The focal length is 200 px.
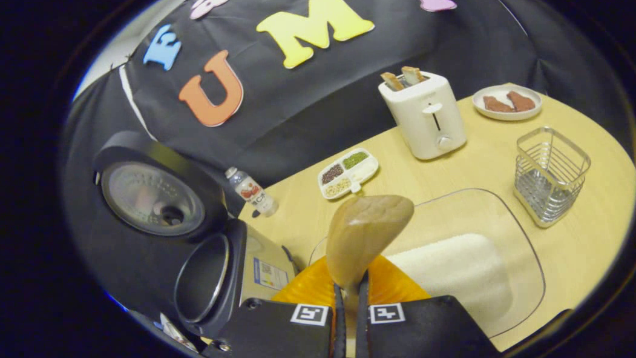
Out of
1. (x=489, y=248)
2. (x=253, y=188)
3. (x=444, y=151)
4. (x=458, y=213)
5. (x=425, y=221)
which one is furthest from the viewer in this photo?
(x=253, y=188)

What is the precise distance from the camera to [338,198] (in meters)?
0.457

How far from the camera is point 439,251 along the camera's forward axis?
0.675 feet

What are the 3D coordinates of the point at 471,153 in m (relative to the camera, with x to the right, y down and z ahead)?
(0.307, -0.058, 0.298)

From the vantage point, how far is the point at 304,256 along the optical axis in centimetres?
37.1

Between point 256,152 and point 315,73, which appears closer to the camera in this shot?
point 315,73

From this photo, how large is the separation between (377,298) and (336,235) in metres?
0.045

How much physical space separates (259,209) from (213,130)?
0.464m

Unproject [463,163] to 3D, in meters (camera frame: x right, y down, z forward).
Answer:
(0.280, -0.032, 0.297)

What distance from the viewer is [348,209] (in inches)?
3.27

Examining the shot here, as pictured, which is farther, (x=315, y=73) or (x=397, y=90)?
(x=315, y=73)

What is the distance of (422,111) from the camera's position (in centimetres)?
28.6

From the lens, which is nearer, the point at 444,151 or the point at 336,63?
the point at 444,151

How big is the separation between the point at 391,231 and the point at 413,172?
1.123 ft

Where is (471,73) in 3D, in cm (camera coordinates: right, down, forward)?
(54.9, -45.0, 43.8)

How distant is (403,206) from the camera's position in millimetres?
76

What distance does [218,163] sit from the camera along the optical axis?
0.806 meters

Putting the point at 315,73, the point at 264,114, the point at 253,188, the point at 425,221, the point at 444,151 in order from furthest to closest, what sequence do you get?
the point at 264,114 → the point at 315,73 → the point at 253,188 → the point at 444,151 → the point at 425,221

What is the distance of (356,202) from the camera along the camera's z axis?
8.5 cm

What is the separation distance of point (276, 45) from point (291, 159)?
52.0 cm

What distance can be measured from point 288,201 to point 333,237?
51.2 centimetres

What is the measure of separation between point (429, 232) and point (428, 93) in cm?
26.6

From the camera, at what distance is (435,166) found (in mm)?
342
